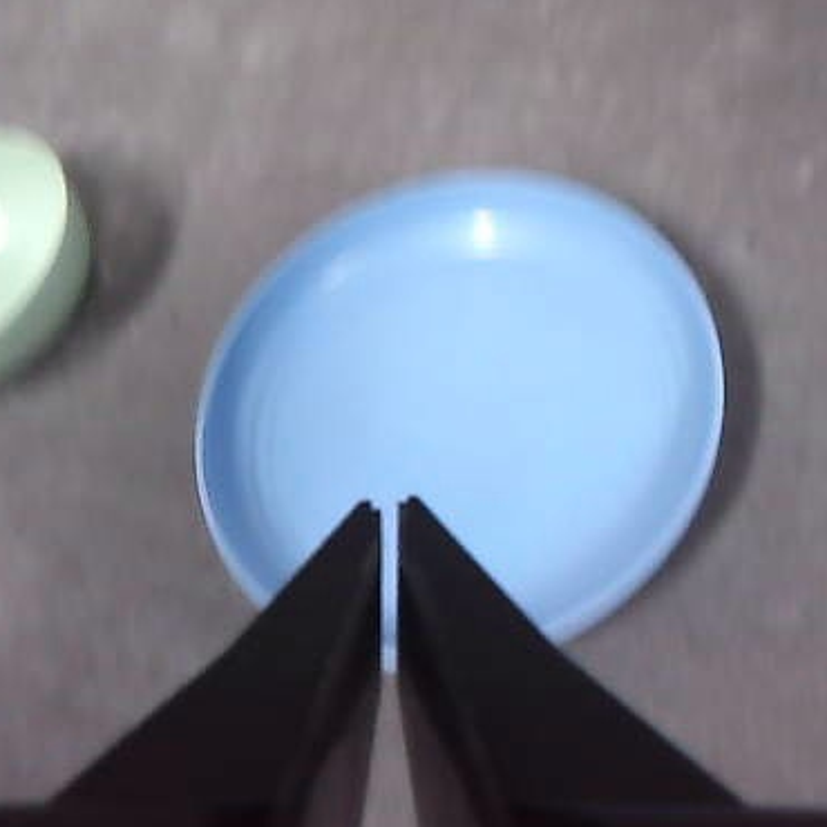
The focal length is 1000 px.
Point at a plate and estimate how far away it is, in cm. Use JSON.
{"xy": [488, 345], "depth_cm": 39.9}
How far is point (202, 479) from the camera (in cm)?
38.5
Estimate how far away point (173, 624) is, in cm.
38.6
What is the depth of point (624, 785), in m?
0.068
